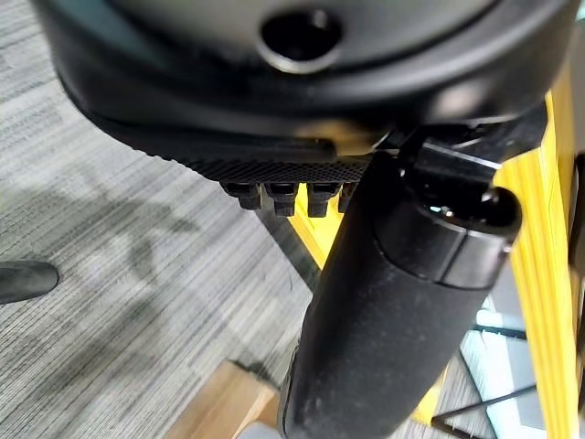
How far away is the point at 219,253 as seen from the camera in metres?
0.69

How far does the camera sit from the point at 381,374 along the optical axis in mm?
80

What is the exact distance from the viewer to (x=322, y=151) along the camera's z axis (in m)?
0.07

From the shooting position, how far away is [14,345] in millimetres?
453

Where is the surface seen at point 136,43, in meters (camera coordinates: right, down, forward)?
(-0.027, -0.030, 0.044)

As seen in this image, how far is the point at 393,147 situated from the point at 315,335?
59 mm

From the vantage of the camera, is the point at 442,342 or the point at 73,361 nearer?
the point at 442,342

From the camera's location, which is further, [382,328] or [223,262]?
[223,262]

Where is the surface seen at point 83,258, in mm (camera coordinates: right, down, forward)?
(-415, 52, 516)

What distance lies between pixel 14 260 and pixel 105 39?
0.62 metres

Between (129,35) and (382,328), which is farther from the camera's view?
(382,328)

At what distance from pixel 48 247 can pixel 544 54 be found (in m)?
0.66

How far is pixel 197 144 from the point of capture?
63mm

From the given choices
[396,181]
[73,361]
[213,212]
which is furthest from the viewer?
[213,212]

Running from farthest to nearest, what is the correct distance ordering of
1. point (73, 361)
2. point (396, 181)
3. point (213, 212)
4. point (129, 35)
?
point (213, 212) > point (73, 361) > point (396, 181) > point (129, 35)

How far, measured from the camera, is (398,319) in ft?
0.24

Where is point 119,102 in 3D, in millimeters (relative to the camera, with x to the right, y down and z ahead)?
(-36, -24, 53)

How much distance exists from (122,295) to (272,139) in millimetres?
627

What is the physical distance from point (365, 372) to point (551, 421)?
32.89 inches

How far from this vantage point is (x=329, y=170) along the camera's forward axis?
91 mm

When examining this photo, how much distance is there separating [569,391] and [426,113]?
2.472 feet

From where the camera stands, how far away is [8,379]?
0.45 m

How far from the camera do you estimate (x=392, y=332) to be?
0.07 metres
